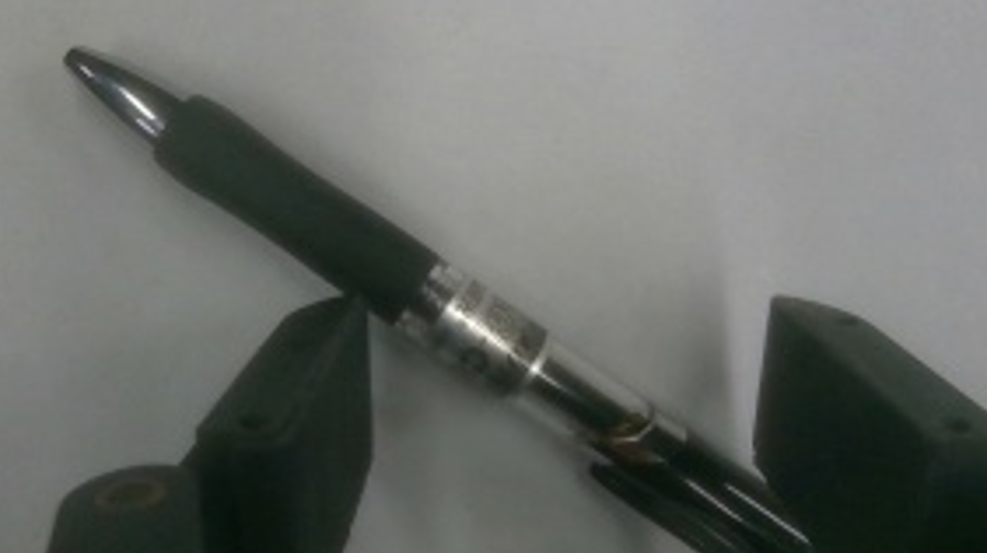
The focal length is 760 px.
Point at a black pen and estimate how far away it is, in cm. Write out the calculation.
Pixel: (673, 481)
Edges: (448, 362), (495, 297)
Size in pixels = √((495 - 448)² + (362 - 297)²) = 80 px
True size ≈ 1.1 cm
Distance from the camera = focal length × true size / size in pixels = 760 × 1.1 / 80 = 10.5 cm
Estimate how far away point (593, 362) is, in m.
0.115
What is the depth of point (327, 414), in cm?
7.3
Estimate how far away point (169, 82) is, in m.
0.107
